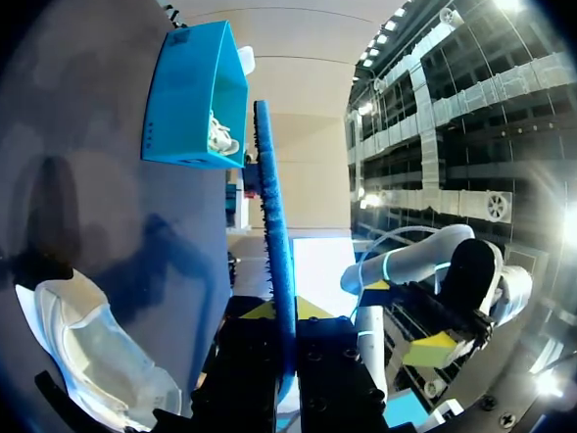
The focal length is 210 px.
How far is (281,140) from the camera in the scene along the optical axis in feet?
8.150

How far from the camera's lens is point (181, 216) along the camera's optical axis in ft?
1.651

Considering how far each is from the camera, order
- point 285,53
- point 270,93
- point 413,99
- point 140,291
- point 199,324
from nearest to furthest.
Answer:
point 140,291 → point 199,324 → point 285,53 → point 270,93 → point 413,99

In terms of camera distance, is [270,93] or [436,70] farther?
[436,70]

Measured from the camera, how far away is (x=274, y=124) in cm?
249.7

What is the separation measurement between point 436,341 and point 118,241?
40.7 cm

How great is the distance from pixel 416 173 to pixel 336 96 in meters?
3.805

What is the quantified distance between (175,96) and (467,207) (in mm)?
5007

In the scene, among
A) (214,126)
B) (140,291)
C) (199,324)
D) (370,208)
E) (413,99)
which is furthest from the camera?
(370,208)

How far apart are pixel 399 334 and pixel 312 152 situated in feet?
18.623

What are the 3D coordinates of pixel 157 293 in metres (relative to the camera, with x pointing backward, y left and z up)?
(-0.354, 0.279, -0.163)

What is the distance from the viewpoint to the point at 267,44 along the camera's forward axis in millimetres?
1639

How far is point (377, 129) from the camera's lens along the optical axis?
6052 mm

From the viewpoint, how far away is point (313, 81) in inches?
83.86

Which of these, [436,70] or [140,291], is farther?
[436,70]

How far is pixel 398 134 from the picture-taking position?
5095mm

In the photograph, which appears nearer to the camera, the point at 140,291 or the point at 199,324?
the point at 140,291

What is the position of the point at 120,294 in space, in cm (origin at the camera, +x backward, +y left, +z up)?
(-23.6, 27.3, -12.6)

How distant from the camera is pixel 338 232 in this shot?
243.3cm

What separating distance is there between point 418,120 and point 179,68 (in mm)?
5802

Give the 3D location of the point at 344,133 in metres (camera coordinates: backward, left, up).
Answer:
(-2.553, -0.745, 1.110)

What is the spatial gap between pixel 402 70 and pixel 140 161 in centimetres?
679.0

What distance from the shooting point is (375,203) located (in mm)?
6420
